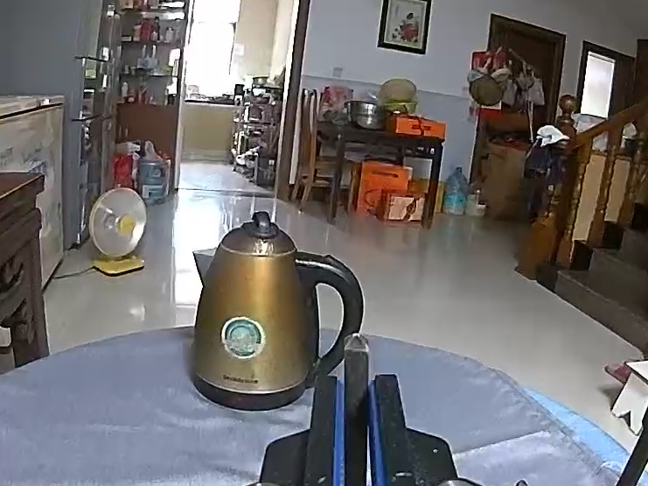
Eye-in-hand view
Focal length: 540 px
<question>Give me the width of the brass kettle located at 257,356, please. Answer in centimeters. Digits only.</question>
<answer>20.6</answer>
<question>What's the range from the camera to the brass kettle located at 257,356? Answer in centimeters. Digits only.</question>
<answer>62.5</answer>
